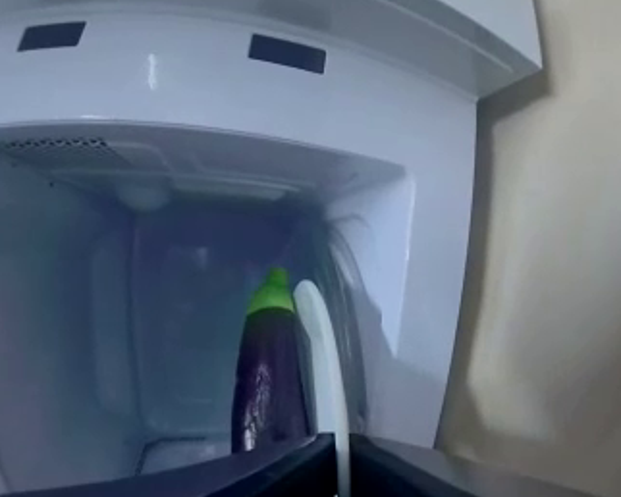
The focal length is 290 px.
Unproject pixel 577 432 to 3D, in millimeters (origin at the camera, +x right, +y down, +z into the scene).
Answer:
(92, 61, 64)

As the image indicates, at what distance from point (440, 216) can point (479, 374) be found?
0.243 feet

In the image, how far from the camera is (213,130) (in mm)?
92

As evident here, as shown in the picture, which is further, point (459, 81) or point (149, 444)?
point (149, 444)

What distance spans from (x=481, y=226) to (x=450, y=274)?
0.034 metres

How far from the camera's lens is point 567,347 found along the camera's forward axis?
7.7 centimetres

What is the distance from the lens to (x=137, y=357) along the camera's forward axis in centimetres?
30.2

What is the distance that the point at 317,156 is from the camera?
109 millimetres

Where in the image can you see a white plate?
[317,357]

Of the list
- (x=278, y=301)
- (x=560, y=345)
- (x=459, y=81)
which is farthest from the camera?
(x=278, y=301)

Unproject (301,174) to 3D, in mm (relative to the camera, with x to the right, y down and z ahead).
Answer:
(-4, -34, 134)

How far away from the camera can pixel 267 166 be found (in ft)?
0.417

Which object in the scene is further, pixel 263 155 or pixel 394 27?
pixel 263 155

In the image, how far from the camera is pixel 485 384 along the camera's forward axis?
107mm

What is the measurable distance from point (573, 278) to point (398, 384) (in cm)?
8.1

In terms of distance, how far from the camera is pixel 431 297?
110 millimetres

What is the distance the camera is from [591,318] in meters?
0.071

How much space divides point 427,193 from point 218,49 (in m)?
0.088
